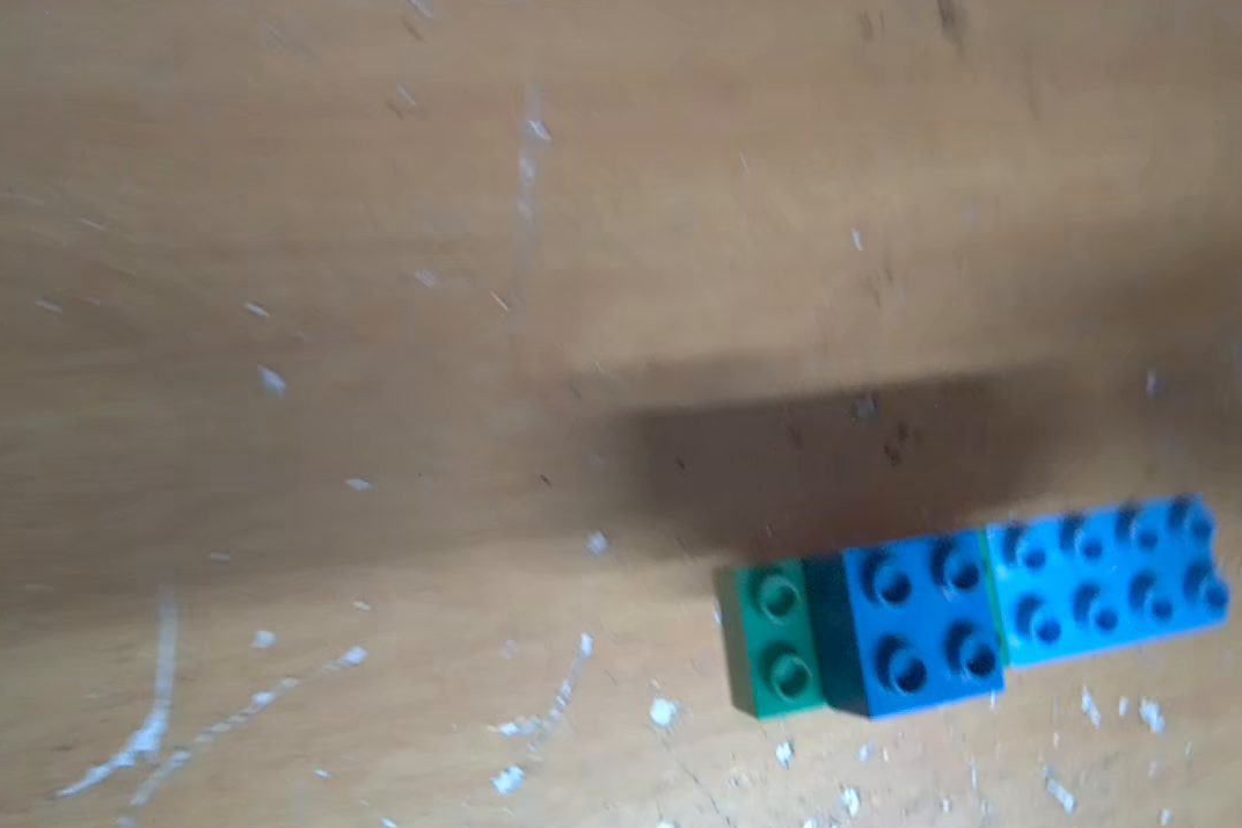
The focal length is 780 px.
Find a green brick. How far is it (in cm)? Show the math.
Position in the image: (761, 593)
Edge pixels: (726, 647), (812, 634)
Span in pixels = sqrt((812 - 726)^2 + (647 - 634)^2) = 87 px
True span: about 1.9 cm
Depth = focal length * true span / span in pixels = 780 * 1.9 / 87 = 17.0 cm
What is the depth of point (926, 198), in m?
0.28
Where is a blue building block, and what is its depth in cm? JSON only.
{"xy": [1109, 578], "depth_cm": 18.3}
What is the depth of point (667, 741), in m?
0.24
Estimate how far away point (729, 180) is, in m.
0.27
